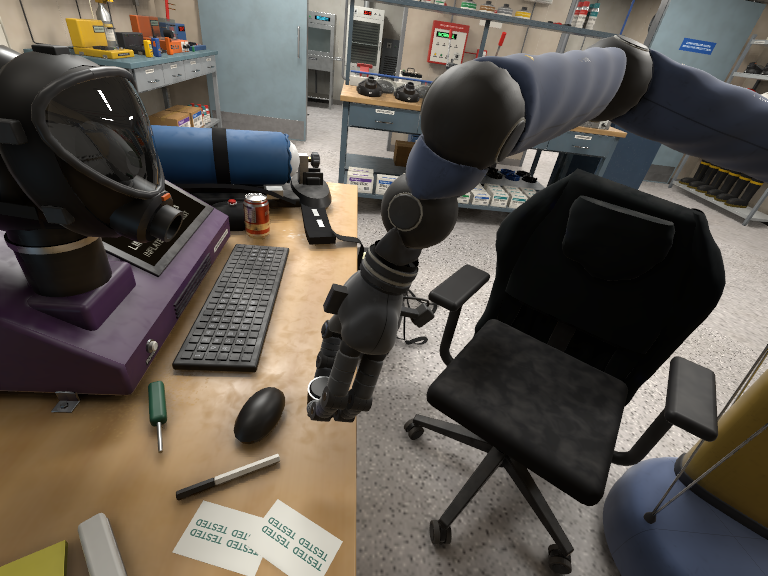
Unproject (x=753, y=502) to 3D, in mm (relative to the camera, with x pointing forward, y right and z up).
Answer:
(1073, 1048, -608)

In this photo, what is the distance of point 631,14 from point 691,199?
166.01 inches

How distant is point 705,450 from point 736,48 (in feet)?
18.608

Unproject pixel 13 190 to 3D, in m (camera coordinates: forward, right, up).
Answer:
(0.434, -0.425, 0.112)

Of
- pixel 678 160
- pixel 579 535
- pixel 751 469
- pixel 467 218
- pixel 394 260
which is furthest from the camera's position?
pixel 678 160

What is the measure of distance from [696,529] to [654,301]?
66.9 cm

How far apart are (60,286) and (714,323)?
3.181m

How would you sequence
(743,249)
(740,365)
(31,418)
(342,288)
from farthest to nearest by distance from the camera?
(743,249) > (740,365) > (31,418) > (342,288)

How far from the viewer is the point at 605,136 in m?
2.798

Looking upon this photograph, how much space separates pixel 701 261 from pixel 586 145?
225.2 cm

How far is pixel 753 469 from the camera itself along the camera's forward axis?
1045 mm

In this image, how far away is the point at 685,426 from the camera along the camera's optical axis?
76.0 cm

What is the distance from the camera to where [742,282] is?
297.4 cm

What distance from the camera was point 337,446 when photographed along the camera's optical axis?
569 millimetres

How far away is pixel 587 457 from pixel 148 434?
907mm

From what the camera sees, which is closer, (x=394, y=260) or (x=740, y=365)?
(x=394, y=260)

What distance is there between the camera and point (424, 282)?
237.3 cm

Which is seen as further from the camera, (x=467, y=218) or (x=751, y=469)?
(x=467, y=218)

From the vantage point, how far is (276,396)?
0.593m

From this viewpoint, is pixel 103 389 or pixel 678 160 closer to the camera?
pixel 103 389

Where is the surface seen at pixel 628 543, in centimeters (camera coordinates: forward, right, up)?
(110.3, 71.3, -74.5)

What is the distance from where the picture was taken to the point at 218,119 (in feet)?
14.342

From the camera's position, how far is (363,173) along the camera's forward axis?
297.2 cm
